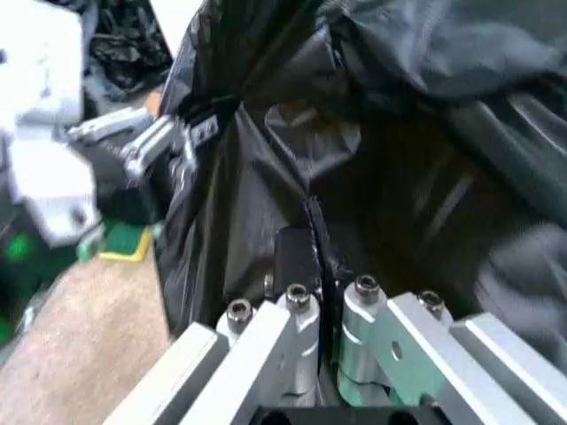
[request] Let me know how far beyond the surface at (34, 214) the surface at (115, 346) sits along the viewing direction. Answer in millimetres. Don't use digits.
[reply] Three hundred seventy-eight millimetres.
[request] For this photo, is the surface at (69, 384) or the surface at (141, 157) closer to the camera?
[reply] The surface at (141, 157).
[request] How far away does the surface at (51, 117) sit from the point where this was shot, in millimetres? Don't use digits.
[reply] One hundred forty-four millimetres.
[request] Estimate the camera's range to the surface at (106, 99). Answer in millimetres. Don't use digits.
[reply] Eight hundred fifteen millimetres.
[request] From where this photo was taken, how far away is the surface at (67, 217), in millimetres? Don't use digits.
[reply] One hundred forty-five millimetres.
